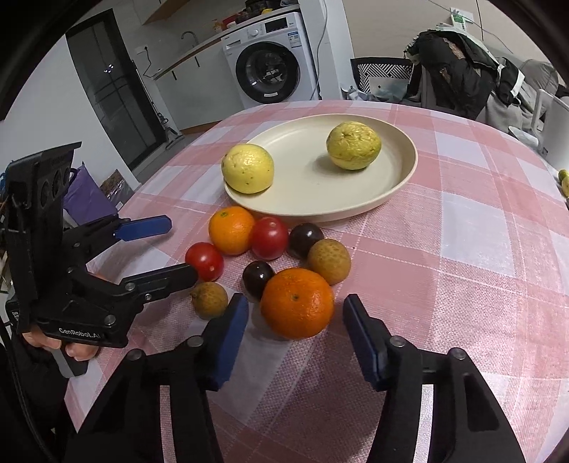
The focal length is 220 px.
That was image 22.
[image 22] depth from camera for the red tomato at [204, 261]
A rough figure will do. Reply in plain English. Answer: Roughly 0.14 meters.
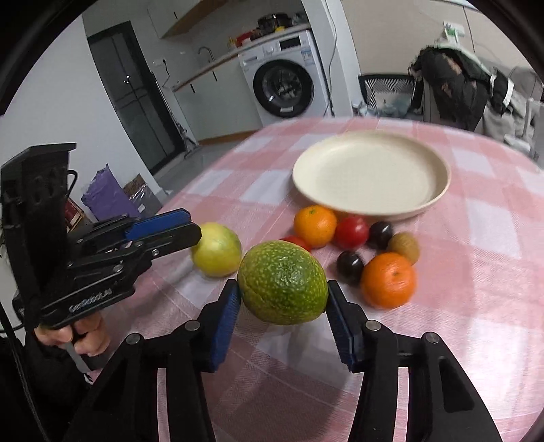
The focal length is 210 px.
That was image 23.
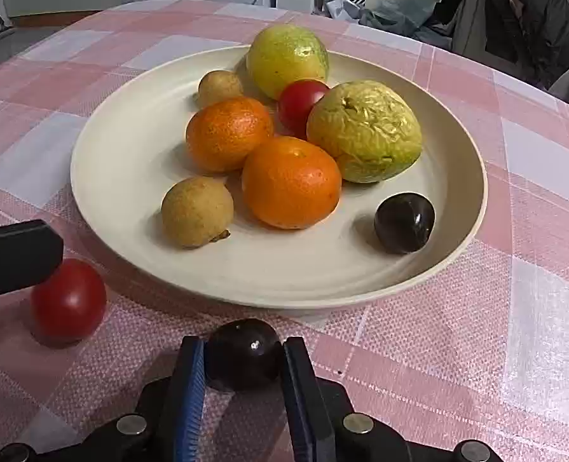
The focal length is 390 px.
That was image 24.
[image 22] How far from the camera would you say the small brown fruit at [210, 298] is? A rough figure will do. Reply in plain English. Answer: The depth is 0.13 meters.
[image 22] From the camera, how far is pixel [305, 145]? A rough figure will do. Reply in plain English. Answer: Close to 0.23 meters.
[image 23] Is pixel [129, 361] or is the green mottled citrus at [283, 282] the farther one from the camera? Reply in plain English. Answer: Farther: the green mottled citrus at [283, 282]
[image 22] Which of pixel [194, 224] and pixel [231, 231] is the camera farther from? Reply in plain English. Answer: It would be pixel [194, 224].
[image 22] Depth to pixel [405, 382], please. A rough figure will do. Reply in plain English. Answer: Around 0.05 meters.
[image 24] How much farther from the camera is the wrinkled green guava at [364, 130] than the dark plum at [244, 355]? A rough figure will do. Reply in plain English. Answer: Just about 0.04 meters.
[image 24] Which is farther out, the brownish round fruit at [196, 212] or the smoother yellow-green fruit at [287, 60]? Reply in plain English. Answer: The smoother yellow-green fruit, it's more distant.
